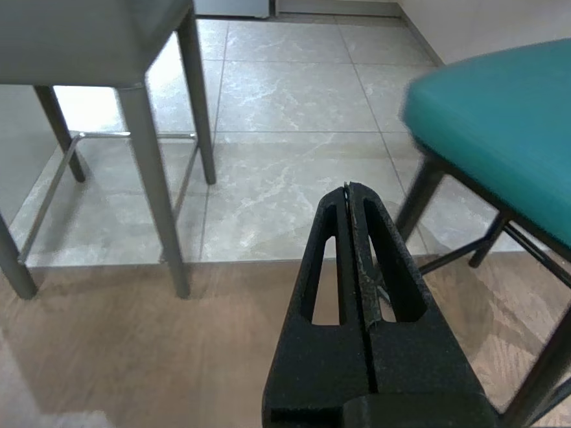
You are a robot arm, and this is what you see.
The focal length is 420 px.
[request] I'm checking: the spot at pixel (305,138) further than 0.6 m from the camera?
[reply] Yes
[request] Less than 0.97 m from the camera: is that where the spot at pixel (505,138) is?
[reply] Yes
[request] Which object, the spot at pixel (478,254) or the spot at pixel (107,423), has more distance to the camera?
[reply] It would be the spot at pixel (478,254).
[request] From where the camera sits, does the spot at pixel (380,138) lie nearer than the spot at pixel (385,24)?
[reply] Yes
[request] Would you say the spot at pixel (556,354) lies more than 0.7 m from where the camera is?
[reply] No
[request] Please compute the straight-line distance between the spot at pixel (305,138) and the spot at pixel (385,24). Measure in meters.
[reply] approx 1.286 m
